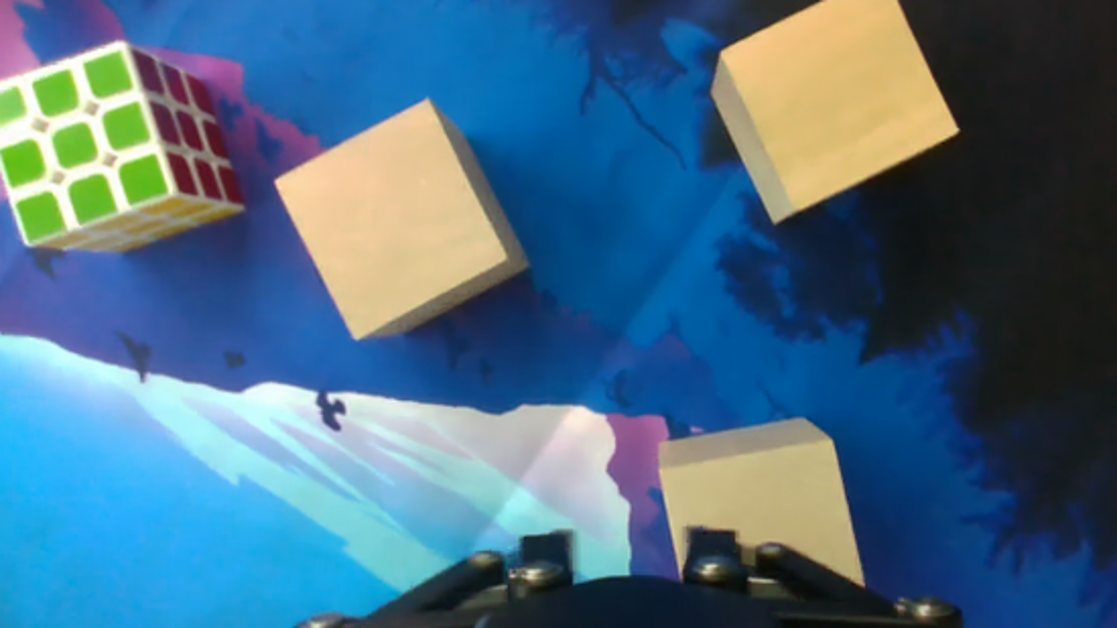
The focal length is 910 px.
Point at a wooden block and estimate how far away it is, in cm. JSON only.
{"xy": [752, 482], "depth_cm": 29.9}
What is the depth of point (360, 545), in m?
0.36
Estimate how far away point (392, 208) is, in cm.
30.1
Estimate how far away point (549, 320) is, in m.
0.36
